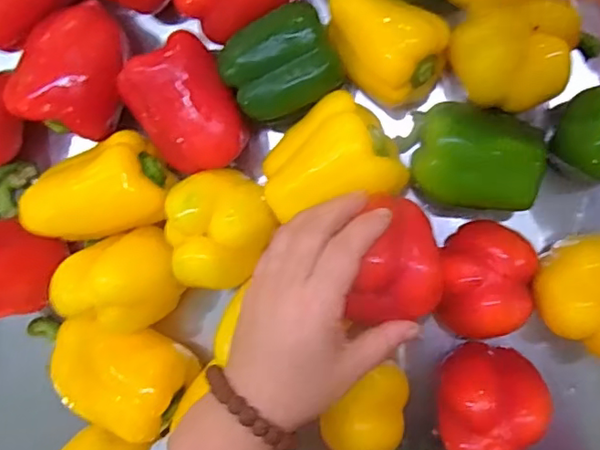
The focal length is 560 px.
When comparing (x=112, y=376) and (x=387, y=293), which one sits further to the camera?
(x=112, y=376)

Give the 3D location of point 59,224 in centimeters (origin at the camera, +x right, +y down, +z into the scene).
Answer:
(-16.9, -0.1, 43.6)

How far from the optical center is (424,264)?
13.82 inches

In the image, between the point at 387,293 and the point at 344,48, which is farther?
the point at 344,48

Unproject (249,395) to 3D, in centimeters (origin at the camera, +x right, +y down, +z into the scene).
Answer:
(-2.5, 9.5, 32.3)

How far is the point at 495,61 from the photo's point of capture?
37.2cm

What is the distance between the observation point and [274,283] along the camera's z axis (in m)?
0.34

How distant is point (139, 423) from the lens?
438mm

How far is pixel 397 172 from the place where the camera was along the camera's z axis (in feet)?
1.32

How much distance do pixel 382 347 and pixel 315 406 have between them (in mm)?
53

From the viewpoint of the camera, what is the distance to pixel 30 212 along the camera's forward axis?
1.462ft

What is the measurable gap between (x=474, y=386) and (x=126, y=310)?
0.25 meters

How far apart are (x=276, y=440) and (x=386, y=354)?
80 millimetres

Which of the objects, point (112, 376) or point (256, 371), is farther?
point (112, 376)

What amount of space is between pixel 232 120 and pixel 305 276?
6.06 inches

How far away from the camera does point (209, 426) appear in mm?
325

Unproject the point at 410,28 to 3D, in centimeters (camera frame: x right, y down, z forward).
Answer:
(7.8, -13.4, 37.5)

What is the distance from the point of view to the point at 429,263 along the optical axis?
1.159 feet

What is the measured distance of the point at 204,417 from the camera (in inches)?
12.91

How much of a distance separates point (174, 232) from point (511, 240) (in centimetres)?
24.2

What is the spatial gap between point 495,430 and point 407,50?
0.26m
